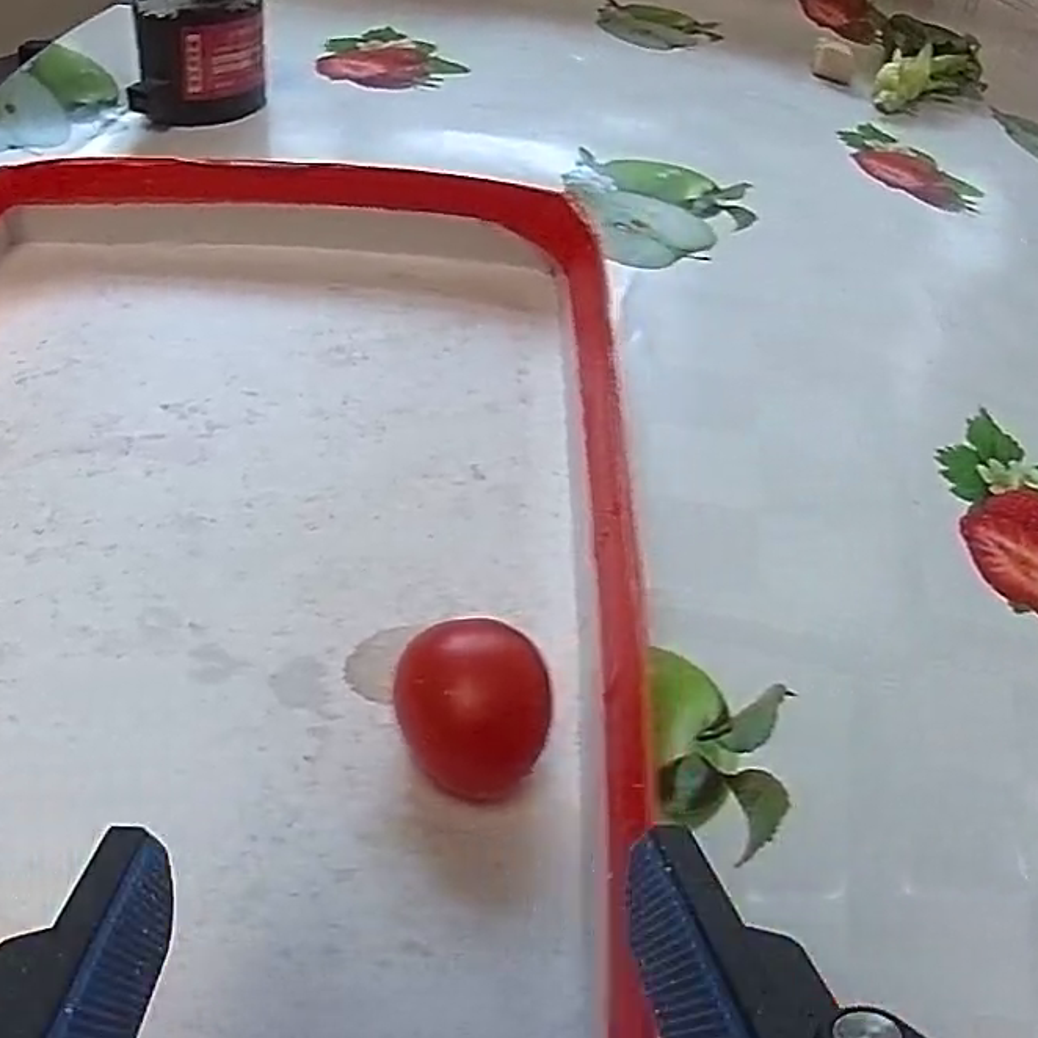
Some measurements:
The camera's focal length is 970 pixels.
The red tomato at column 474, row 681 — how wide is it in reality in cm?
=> I'd estimate 2.9 cm.
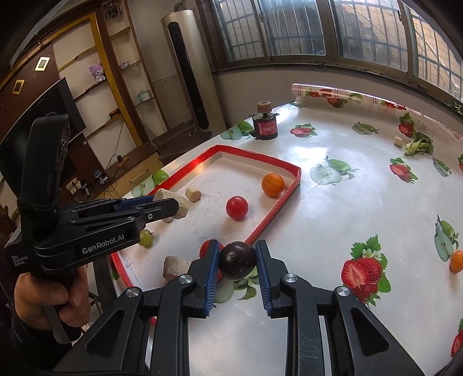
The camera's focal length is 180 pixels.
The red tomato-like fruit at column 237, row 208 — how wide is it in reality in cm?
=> I'd estimate 3.1 cm.
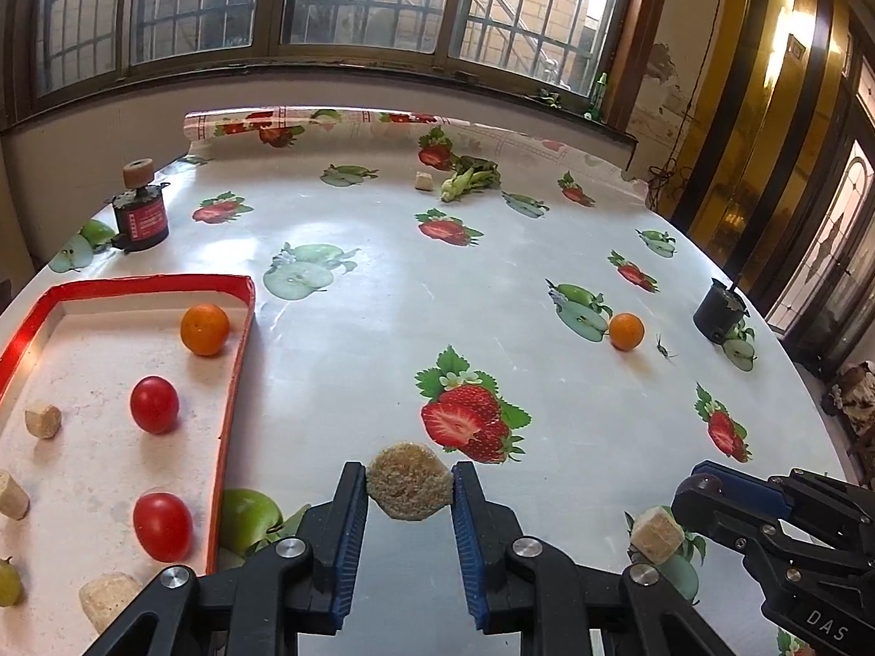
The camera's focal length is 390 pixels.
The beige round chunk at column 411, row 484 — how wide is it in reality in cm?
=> I'd estimate 2.4 cm.
